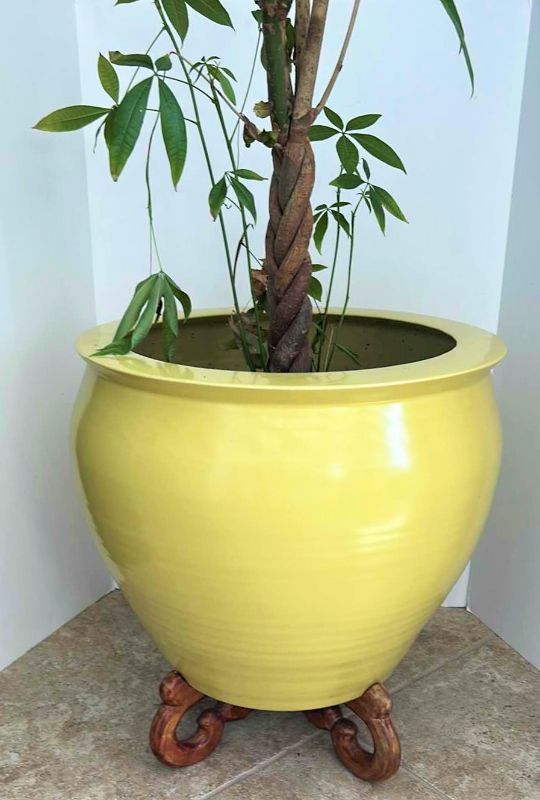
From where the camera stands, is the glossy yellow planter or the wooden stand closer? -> the glossy yellow planter
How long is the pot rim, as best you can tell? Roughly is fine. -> roughly 417 mm
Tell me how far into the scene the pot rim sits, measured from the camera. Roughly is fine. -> roughly 1103 mm
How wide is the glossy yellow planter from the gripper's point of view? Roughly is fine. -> roughly 407 mm
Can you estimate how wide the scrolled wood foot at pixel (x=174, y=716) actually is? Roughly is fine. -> roughly 79 mm
